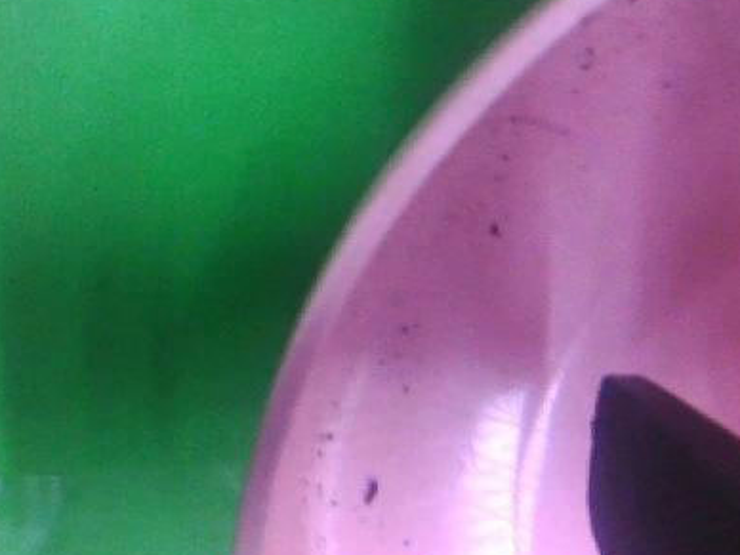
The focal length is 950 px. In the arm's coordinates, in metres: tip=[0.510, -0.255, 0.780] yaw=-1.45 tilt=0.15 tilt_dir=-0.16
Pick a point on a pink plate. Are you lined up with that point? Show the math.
Pink plate: pixel (639, 193)
Where the gripper would land: (260, 408)
Gap right in the image ≈ 0.049 m
Gap up in the image ≈ 0.032 m
Image right, in the arm's axes = (cos(yaw), sin(yaw)) = (cos(-1.45), sin(-1.45)) = (0.121, -0.993)
Image up, in the arm's axes = (-sin(yaw), cos(yaw)) = (0.993, 0.121)
Move = gap right × image right + gap up × image up = 0.049 × (0.121, -0.993) + 0.032 × (0.993, 0.121) = (0.038, -0.045) m
New position = tip + move = (0.510, -0.255) + (0.038, -0.045) = (0.548, -0.300) m
Distance to move = √(0.038² + (-0.045)²) = 0.059 m
Lined up (within 0.02 m)? 0.059 ≥ 0.02, so no
